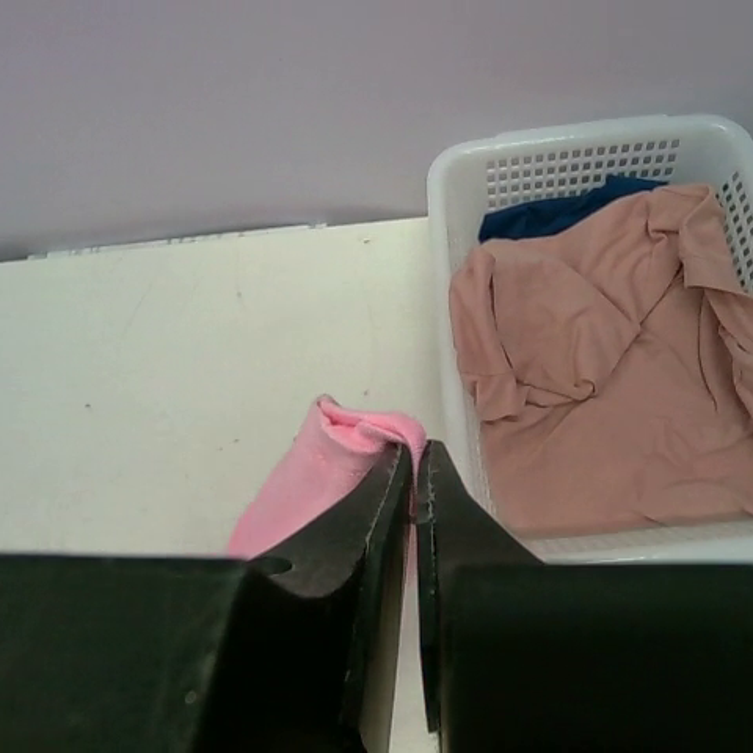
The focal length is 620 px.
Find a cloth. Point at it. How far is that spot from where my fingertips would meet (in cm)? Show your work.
Where the fingertips would meet: pixel (416, 454), depth ≈ 14.9 cm
Cloth: pixel (647, 396), depth ≈ 47.8 cm
Ahead = object depth - fingertip depth = 47.8 - 14.9 = 32.9 cm
Right of the fingertips ≈ 16.5 cm
Down from the fingertips ≈ -0.9 cm
Straight-line distance = √(ahead² + right² + down²) = √(32.9² + 16.5² + (-0.9)²) = 36.8 cm
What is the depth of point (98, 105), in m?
0.46
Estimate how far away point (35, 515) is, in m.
0.54
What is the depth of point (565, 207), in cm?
54.9
